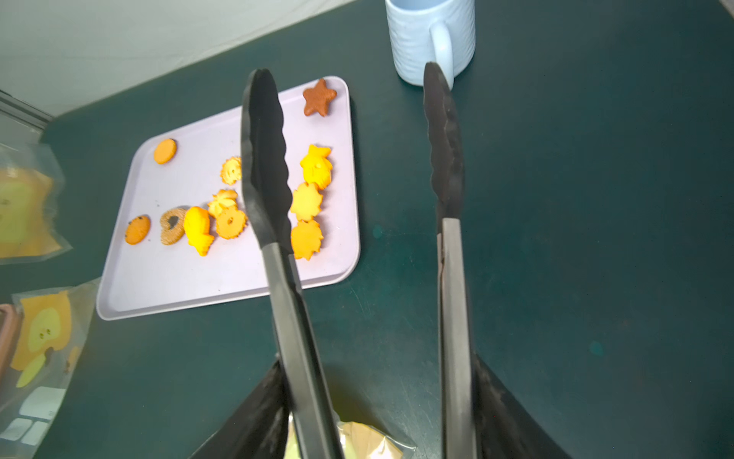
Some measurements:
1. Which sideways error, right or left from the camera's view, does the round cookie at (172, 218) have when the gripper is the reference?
Left.
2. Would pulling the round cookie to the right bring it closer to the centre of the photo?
Yes.
